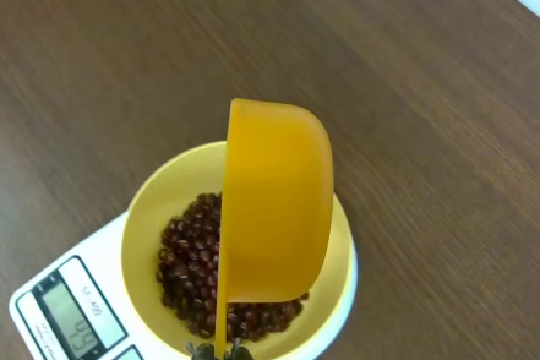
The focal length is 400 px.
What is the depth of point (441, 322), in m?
0.27
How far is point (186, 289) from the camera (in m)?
0.23
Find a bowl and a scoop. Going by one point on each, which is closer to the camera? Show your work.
Bowl: pixel (189, 176), depth ~ 23.4 cm
Scoop: pixel (276, 213), depth ~ 10.1 cm
Comparison: 10.1 < 23.4
Closer to the camera: scoop
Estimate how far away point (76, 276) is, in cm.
26.9
